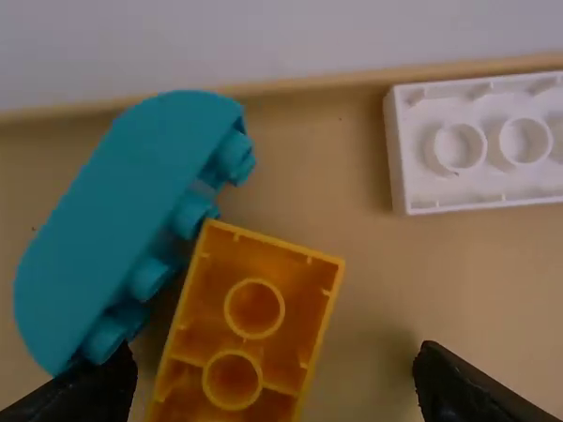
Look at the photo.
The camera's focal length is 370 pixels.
Q1. Tell me the gap between the fingertips and the yellow brick at (281, 272). (Unit: inches)
A1. I'd put it at 1.1 inches.

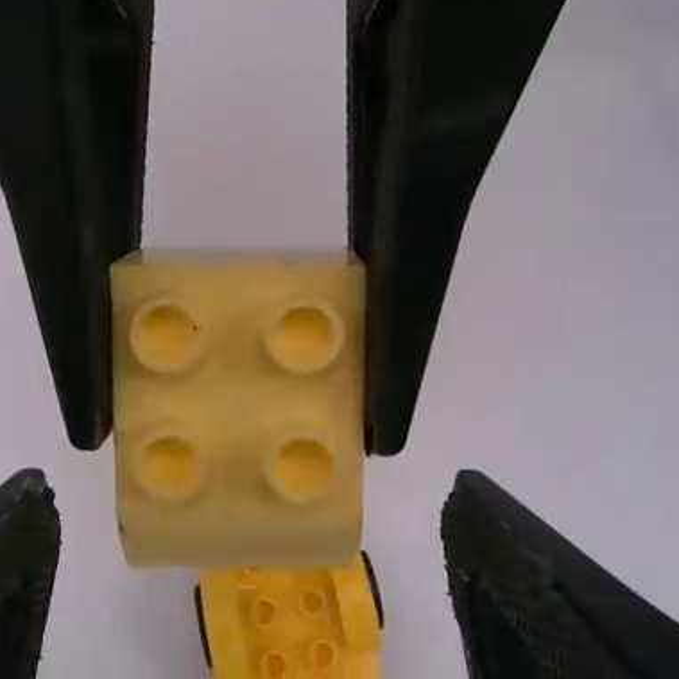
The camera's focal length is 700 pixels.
Q2. Tell me the gap between the fingertips and the yellow studded block at (240, 420). (Unit: inches)
A2. I'd put it at 0.7 inches.

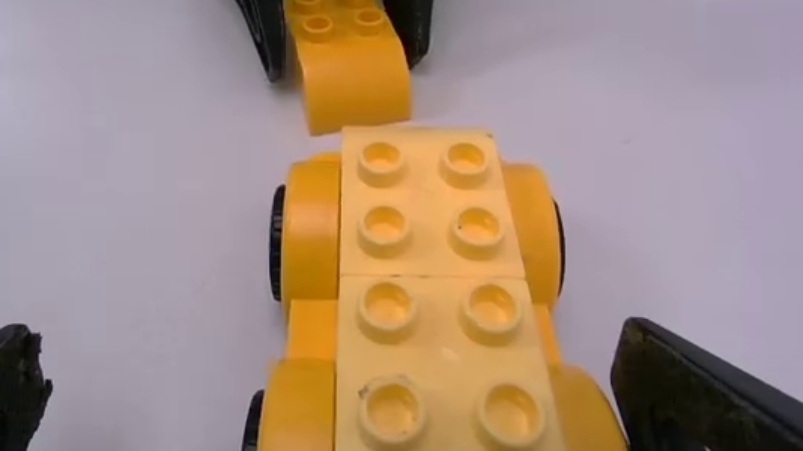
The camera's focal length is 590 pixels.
Q3. Tell me the gap between the fingertips and the studded yellow car at (435, 366). (Unit: inches)
A3. I'd put it at 0.7 inches.

